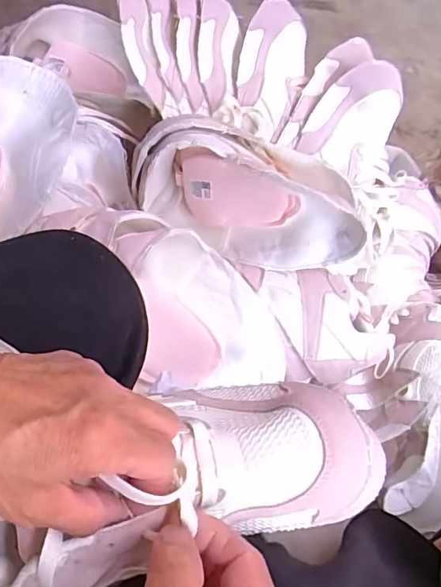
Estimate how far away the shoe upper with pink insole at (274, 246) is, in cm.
51.2
